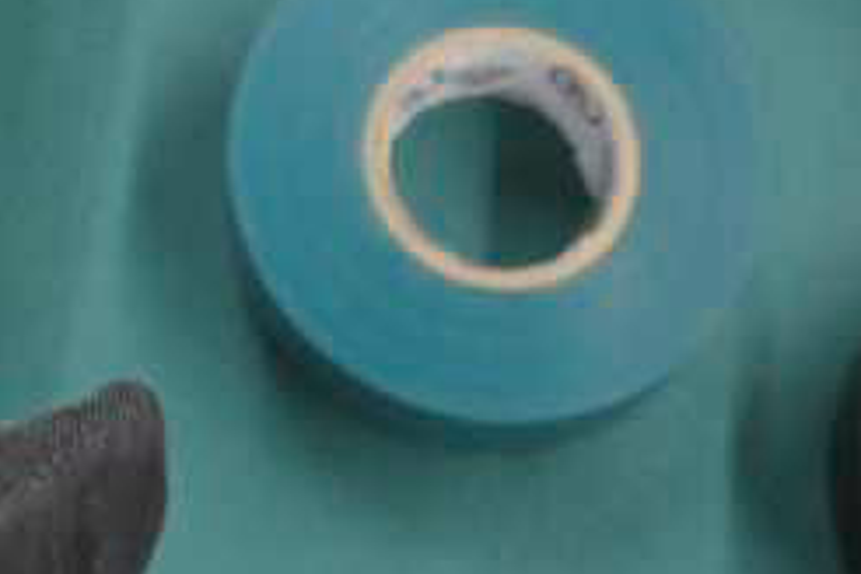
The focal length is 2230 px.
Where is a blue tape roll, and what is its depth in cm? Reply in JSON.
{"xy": [435, 12], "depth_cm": 29.9}
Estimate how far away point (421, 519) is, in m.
0.296
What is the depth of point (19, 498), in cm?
13.4
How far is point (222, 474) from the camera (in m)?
0.294
